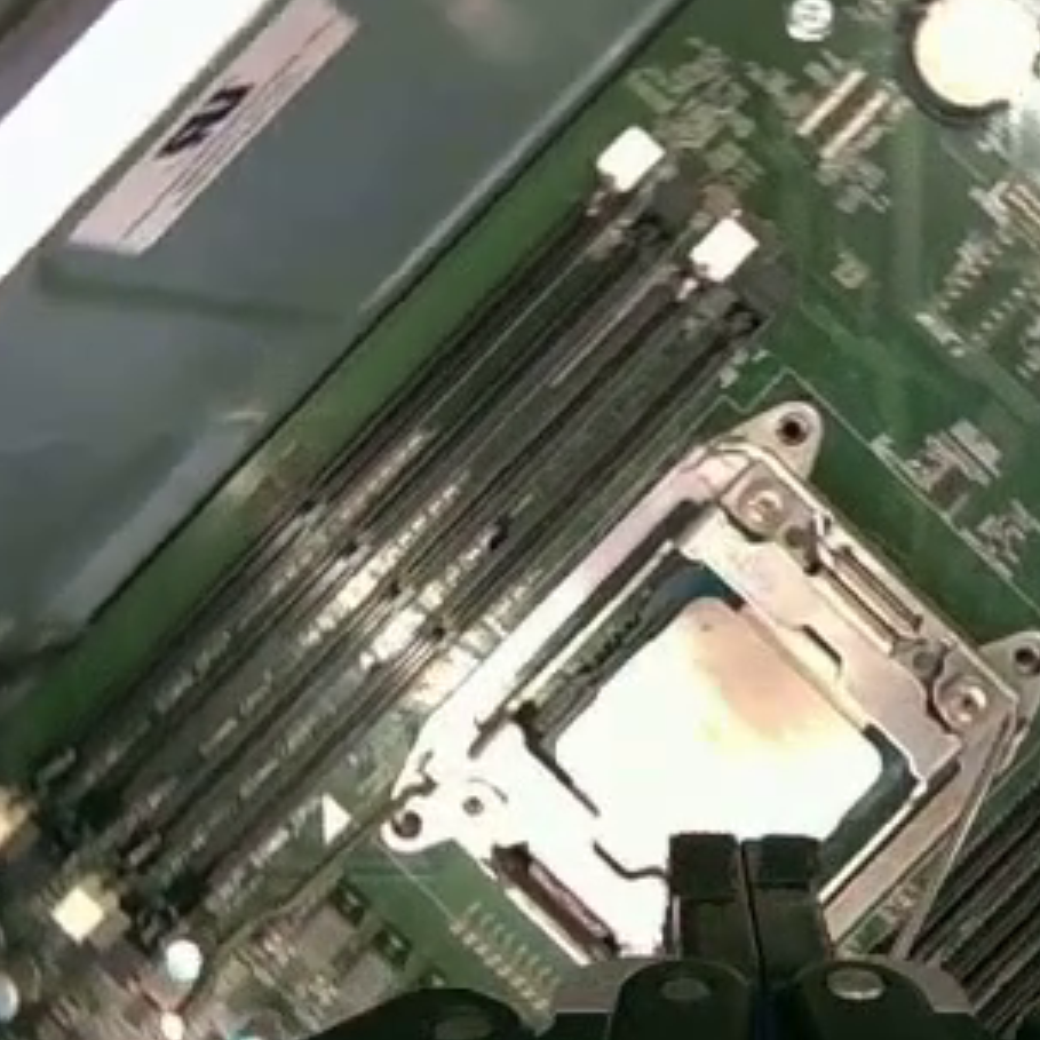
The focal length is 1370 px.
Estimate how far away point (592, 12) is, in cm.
19.5
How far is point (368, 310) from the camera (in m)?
0.224
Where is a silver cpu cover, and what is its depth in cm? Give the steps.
Location: (729, 667)
Edges: (546, 923), (893, 571)
Apparent size = sqrt((893 - 546)^2 + (923 - 571)^2) = 494 px
Actual size: about 8.2 cm
Depth = focal length * actual size / apparent size = 1370 * 8.2 / 494 = 22.7 cm
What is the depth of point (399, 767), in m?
0.231
